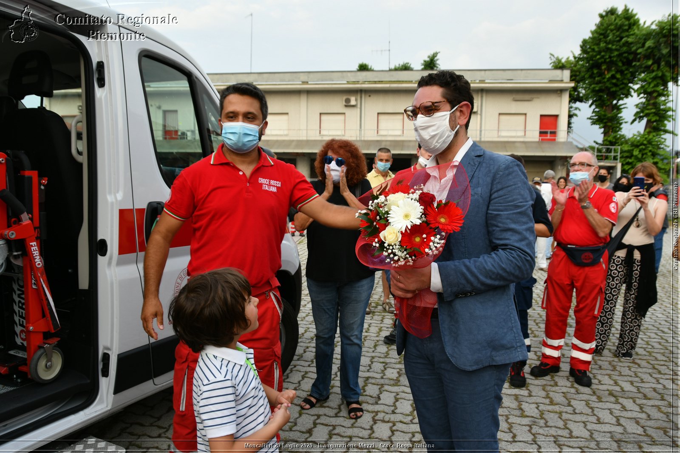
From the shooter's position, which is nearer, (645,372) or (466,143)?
(466,143)

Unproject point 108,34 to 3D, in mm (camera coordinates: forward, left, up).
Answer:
(2551, 1318, 1092)

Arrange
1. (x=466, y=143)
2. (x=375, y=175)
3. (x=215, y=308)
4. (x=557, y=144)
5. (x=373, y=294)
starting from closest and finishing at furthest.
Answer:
(x=215, y=308) < (x=466, y=143) < (x=375, y=175) < (x=373, y=294) < (x=557, y=144)

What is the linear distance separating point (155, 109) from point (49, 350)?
163cm

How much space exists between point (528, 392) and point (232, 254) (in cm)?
322

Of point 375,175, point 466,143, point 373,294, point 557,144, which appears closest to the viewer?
point 466,143

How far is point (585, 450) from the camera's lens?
3176 mm

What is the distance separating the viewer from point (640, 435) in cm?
340

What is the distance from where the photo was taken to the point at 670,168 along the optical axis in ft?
7.25

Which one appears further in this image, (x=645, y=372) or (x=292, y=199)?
(x=645, y=372)

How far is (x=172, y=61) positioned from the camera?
10.3 feet

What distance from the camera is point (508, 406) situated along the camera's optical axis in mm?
3850

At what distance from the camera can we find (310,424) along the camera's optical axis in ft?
11.3

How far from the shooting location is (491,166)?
72.0 inches

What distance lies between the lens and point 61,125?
2.88m

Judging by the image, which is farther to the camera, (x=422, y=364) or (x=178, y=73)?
(x=178, y=73)

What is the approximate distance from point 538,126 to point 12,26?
30.4 meters

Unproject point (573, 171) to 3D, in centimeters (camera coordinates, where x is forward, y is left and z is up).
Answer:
(439, -228, 54)

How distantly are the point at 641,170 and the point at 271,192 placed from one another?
4.82m

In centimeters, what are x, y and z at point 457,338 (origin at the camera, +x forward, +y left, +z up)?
(180, -47, -45)

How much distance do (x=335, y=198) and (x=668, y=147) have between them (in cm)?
218

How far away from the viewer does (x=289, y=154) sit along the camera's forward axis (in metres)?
30.2

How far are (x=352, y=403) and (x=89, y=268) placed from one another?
2.20 meters
